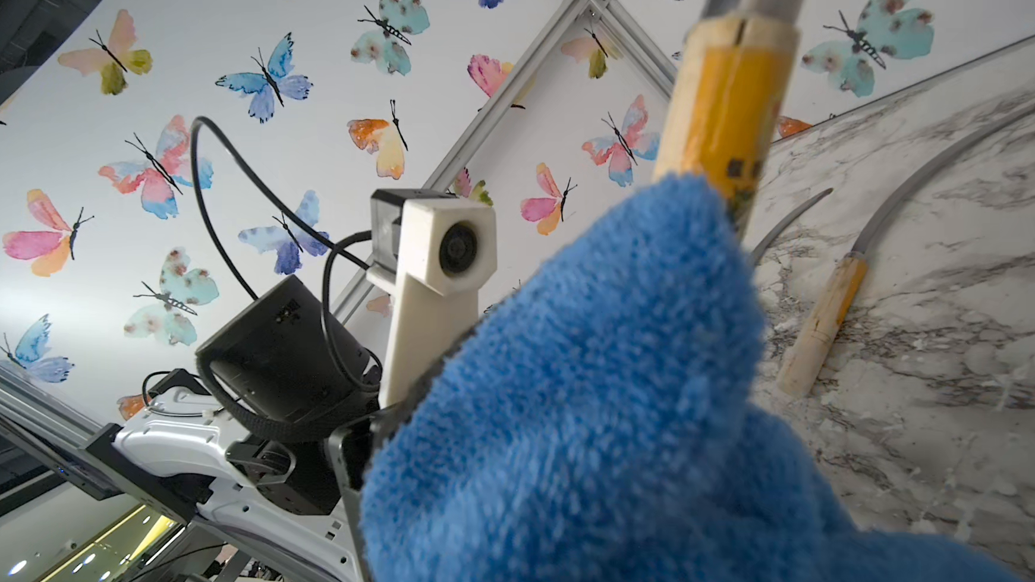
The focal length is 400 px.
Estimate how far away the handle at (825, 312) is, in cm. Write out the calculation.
True size ≈ 13.7 cm
Edges: (788, 393), (854, 252)
Size in pixels = √((854 − 788)² + (393 − 252)²) = 156 px
Distance = focal length × true size / size in pixels = 400 × 13.7 / 156 = 35.1 cm
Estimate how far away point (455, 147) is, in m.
0.661
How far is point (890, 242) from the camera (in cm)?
34.8
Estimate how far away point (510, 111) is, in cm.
71.1
